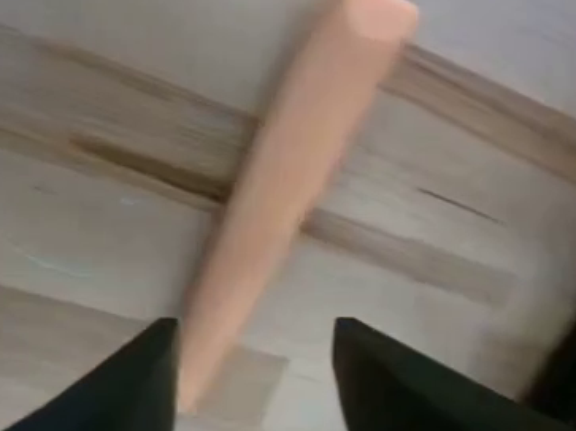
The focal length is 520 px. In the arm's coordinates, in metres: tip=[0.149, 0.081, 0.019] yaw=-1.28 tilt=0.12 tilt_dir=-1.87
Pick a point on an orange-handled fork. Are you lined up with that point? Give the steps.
Orange-handled fork: at (268, 181)
Going straight down, the gripper lands at: (246, 275)
Gap right in the image ≈ 0.006 m
Gap up in the image ≈ 0.025 m
Image right, in the arm's axes = (cos(yaw), sin(yaw)) = (cos(-1.28), sin(-1.28)) = (0.287, -0.958)
Image up, in the arm's axes = (-sin(yaw), cos(yaw)) = (0.958, 0.287)
Move = gap right × image right + gap up × image up = 0.006 × (0.287, -0.958) + 0.025 × (0.958, 0.287) = (0.026, 0.001) m
Goal = tip + move = (0.149, 0.081) + (0.026, 0.001) = (0.175, 0.082) m
Distance to move = √(0.026² + 0.001²) = 0.026 m
Lined up (within 0.02 m)? 0.026 ≥ 0.02, so no
